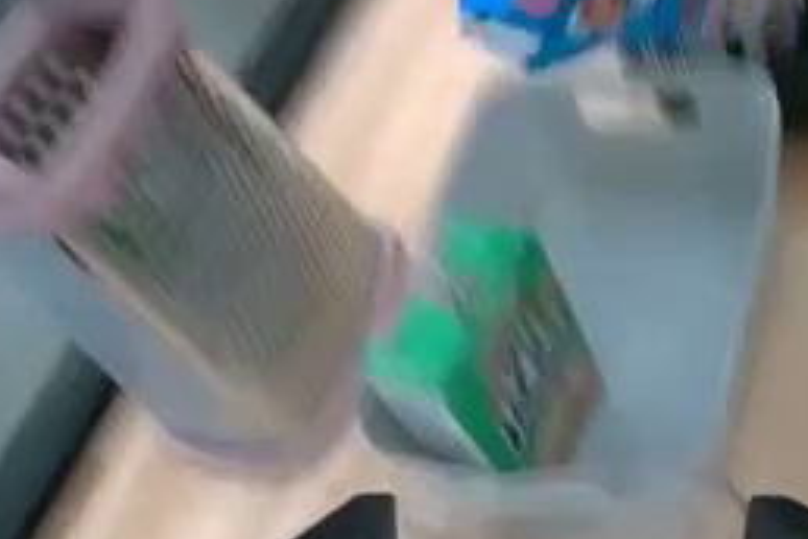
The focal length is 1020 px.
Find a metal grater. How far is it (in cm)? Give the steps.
Location: (123, 202)
Opposite edges: (43, 289), (233, 86)
Size in the image = √((233 - 43)² + (289 - 86)²) = 278 px
True size ≈ 11.5 cm
Depth = focal length × true size / size in the image = 1020 × 11.5 / 278 = 42.2 cm
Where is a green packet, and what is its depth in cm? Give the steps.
Location: (486, 377)
Opposite edges: (439, 455), (551, 270)
Size in the image = √((551 - 439)² + (455 - 270)²) = 216 px
True size ≈ 8.2 cm
Depth = focal length × true size / size in the image = 1020 × 8.2 / 216 = 38.7 cm
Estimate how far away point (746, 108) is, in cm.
44.1
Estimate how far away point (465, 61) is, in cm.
60.1
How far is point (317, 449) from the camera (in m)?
0.50
